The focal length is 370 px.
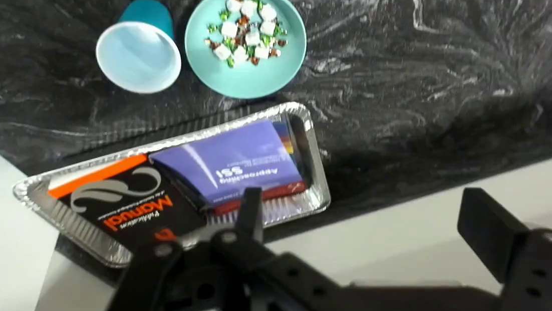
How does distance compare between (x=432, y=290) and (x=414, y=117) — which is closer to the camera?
(x=432, y=290)

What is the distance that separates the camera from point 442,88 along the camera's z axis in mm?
760

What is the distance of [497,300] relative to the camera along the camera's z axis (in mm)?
79

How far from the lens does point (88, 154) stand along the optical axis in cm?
76.2

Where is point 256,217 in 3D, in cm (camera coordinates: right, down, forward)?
(-0.7, 2.2, 13.1)

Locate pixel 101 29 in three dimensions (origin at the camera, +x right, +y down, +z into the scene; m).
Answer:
(-0.286, -0.206, 0.619)

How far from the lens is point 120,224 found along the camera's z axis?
85.3 cm

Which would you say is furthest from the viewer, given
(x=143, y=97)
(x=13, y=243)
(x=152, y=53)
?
(x=13, y=243)

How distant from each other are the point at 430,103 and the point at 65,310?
88.6cm

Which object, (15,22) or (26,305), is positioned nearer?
(15,22)

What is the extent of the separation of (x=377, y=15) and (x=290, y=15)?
157 mm

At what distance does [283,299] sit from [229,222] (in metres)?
0.834

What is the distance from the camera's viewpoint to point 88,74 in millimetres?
672

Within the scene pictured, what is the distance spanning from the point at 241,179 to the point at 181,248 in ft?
2.420

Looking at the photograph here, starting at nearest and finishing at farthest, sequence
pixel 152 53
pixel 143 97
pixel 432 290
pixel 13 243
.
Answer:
pixel 432 290
pixel 152 53
pixel 143 97
pixel 13 243

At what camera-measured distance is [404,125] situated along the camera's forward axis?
816mm

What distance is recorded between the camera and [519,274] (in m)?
0.088

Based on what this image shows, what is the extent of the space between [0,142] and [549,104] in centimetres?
118.2

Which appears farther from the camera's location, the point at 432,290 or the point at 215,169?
the point at 215,169

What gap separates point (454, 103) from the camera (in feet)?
2.595

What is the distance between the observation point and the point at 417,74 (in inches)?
28.69

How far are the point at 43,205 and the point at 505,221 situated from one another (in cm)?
85.9

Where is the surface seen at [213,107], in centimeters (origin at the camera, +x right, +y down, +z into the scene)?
(-12.5, -9.6, 74.8)
